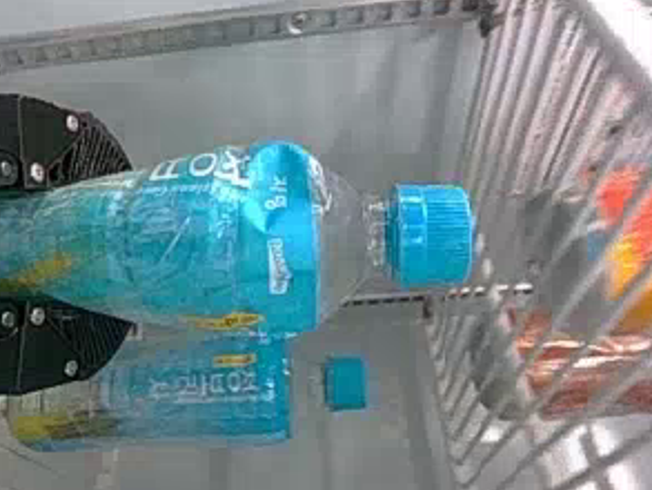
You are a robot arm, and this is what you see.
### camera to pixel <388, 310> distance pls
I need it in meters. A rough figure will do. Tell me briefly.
The z-distance from the camera to pixel <388, 310> is 0.46 m.

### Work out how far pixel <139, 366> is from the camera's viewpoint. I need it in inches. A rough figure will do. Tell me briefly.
The range from the camera to pixel <139, 366> is 10 in.

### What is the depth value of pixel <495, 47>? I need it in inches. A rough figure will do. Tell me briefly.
Pixel <495, 47> sits 9 in from the camera.

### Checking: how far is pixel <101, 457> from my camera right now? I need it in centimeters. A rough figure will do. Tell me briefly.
Seen from the camera, pixel <101, 457> lies at a depth of 38 cm.

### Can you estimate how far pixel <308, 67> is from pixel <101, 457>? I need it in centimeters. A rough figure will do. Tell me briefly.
A string stretched from pixel <101, 457> to pixel <308, 67> would measure 35 cm.

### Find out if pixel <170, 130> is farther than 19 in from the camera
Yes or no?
no

